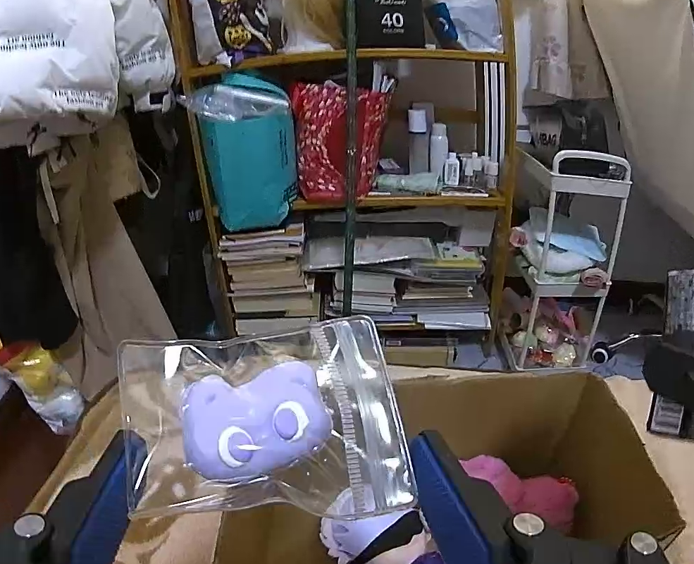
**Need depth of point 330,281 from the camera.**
~105.1 cm

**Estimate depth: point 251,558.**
~21.5 cm

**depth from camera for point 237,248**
~93.9 cm

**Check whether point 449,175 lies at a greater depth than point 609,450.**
Yep

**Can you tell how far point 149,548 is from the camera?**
~26.4 cm

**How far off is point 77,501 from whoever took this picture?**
~6.7 cm

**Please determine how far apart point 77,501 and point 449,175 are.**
~100.9 cm

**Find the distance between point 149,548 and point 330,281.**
~82.0 cm

